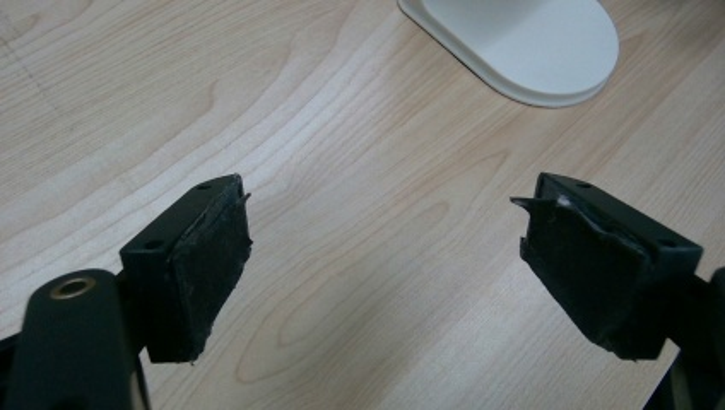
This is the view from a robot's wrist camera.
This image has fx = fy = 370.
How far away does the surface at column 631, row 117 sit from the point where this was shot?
223 millimetres
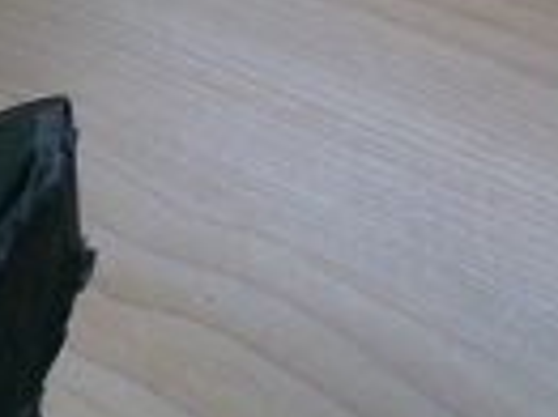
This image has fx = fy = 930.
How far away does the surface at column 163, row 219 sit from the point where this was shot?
239 millimetres
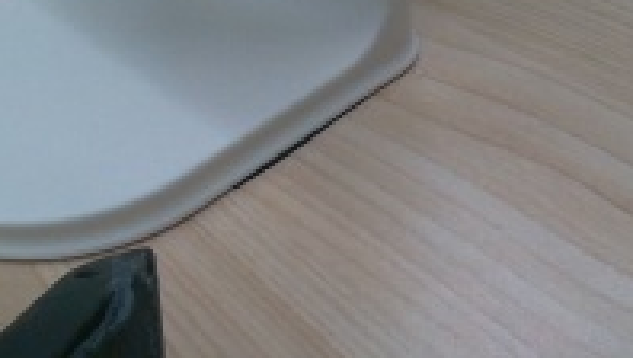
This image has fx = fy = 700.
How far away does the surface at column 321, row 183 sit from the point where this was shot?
163 millimetres
